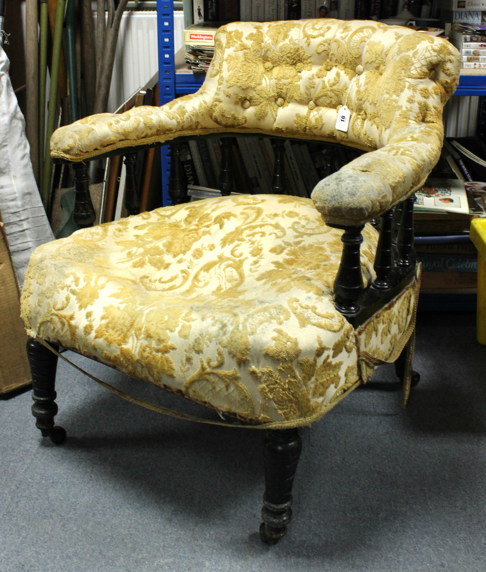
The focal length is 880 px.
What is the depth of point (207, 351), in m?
1.413
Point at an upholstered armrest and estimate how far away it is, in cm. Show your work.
Location: (379, 177)
Edges: (322, 214), (442, 135)
Apparent size = √((442 − 322)² + (214 − 135)²) = 144 px
Actual size ≈ 22.3 cm
Distance = focal length × actual size ÷ apparent size = 880 × 22.3 ÷ 144 = 136.3 cm
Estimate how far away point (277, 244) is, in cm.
163.7
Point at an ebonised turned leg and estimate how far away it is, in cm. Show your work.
Location: (278, 482)
Edges: (271, 543), (285, 429)
Apparent size = √((285 − 271)² + (543 − 429)²) = 115 px
Actual size ≈ 19.5 cm
Distance = focal length × actual size ÷ apparent size = 880 × 19.5 ÷ 115 = 149.2 cm
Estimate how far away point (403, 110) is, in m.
1.610
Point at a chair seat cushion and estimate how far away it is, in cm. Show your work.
Location: (207, 303)
Edges: (27, 278), (396, 335)
Apparent size = √((396 − 27)² + (335 − 278)²) = 373 px
Actual size ≈ 64.5 cm
Distance = focal length × actual size ÷ apparent size = 880 × 64.5 ÷ 373 = 152.2 cm
